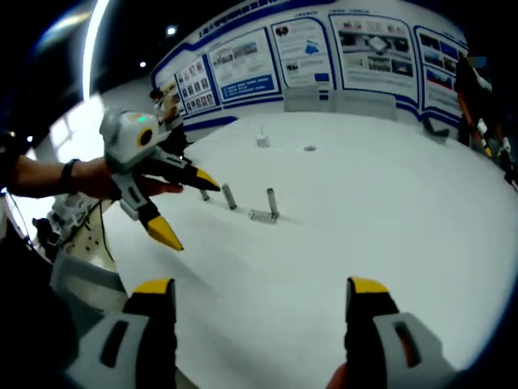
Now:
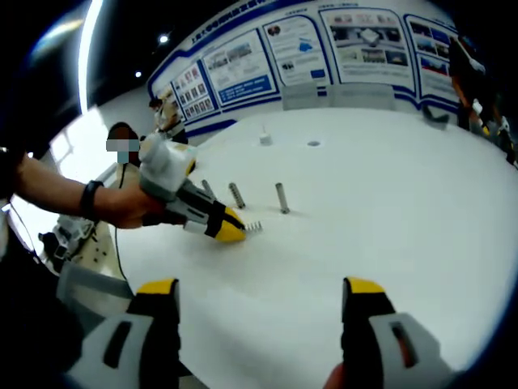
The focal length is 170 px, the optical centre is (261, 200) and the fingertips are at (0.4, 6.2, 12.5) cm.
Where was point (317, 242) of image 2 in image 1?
[305, 248]
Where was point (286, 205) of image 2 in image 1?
[277, 210]
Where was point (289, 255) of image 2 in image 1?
[280, 259]
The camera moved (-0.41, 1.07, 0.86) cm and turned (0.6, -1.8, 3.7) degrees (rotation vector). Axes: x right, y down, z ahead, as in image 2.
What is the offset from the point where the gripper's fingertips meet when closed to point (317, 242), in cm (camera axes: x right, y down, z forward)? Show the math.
In image 1: (305, 248)
Lens distortion: small
Corrected for the turn = (305, 248) rotated by (-0.6, 1.8, -3.7) degrees = (314, 247)
Disparity in y = 247 - 242 = 5 px, too small to triangulate
Estimated depth ≈ 23.1 cm
Right of the camera ≈ 8.1 cm
Down from the camera ≈ 6.0 cm
Offset = (right, down, depth) - fingertips = (8.1, 6.0, 23.1) - (0.4, 6.2, 12.5) = (7.7, -0.2, 10.6) cm
Between the fingers? no
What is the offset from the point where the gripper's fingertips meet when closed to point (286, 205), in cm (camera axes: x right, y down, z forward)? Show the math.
In image 1: (277, 210)
Lens distortion: small
Corrected for the turn = (277, 210) rotated by (-0.6, 1.8, -3.7) degrees = (283, 211)
Disparity in y = 211 - 205 = 6 px, too small to triangulate
Estimated depth ≈ 29.3 cm
Right of the camera = (x - centre x) × depth / focal length = (286 - 261) × 29.3 / 170 = 4.3 cm
Down from the camera = (y - centre y) × depth / focal length = (205 - 200) × 29.3 / 170 = 0.9 cm
Offset = (right, down, depth) - fingertips = (4.3, 0.9, 29.3) - (0.4, 6.2, 12.5) = (3.9, -5.3, 16.8) cm
Between the fingers? no
